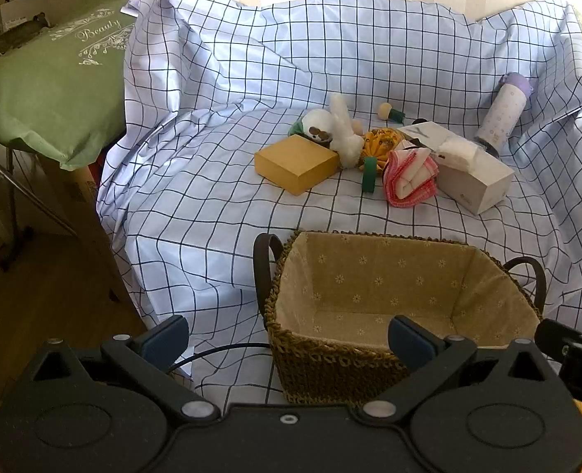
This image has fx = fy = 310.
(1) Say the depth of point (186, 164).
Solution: Measured from the camera, point (186, 164) is 44.9 centimetres away.
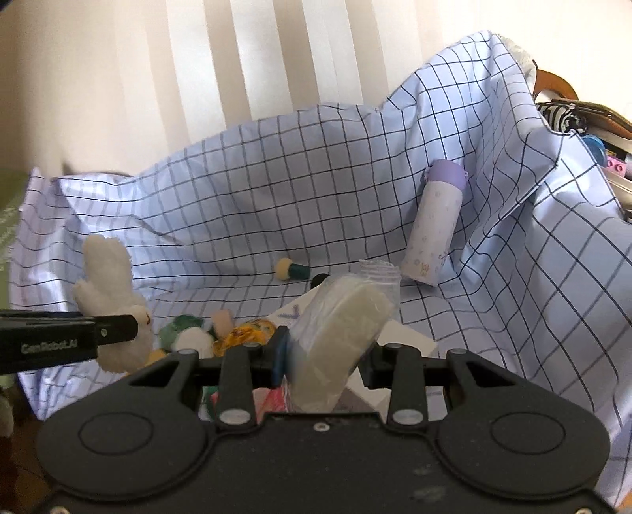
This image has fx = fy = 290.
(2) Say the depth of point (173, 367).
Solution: Measured from the camera, point (173, 367) is 7.7 centimetres away.
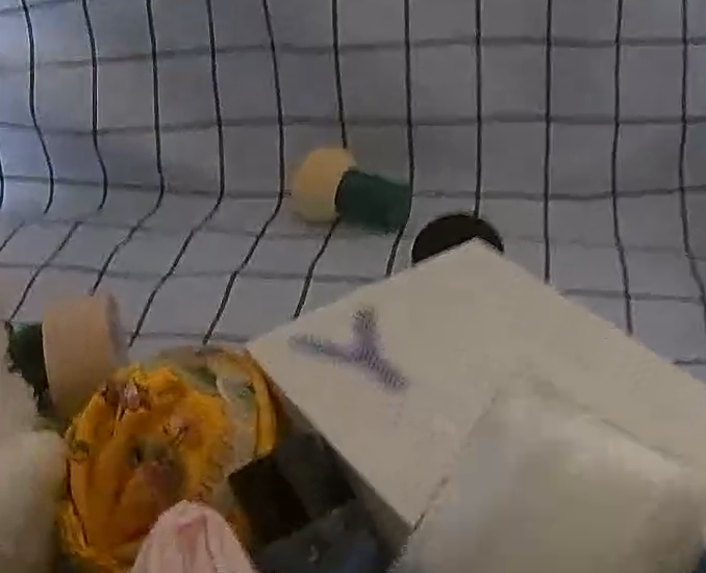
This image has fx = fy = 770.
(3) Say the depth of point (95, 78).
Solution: Measured from the camera, point (95, 78) is 38.8 centimetres away.
